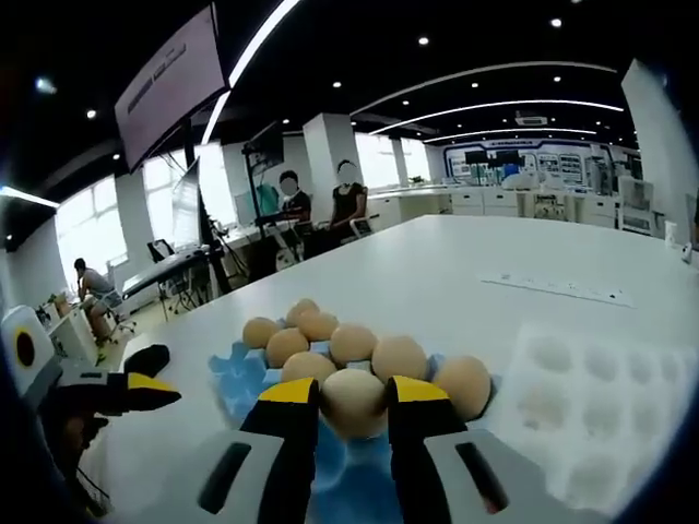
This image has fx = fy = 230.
What distance separates pixel (483, 342) from the camera? The range from the camera to pixel (483, 342) is 0.21 m.
What distance separates pixel (411, 118) from the camera? The range from the camera to pixel (411, 118) is 4.78 m.
What distance separates pixel (347, 132) from the camera? The range from the camera to pixel (347, 132) is 4.10 m.
What distance separates pixel (229, 336) from the camera? The range from the camera to pixel (229, 336) is 0.31 m.
What distance separates pixel (248, 405) from the camera? The range from the camera to pixel (248, 405) is 0.15 m.
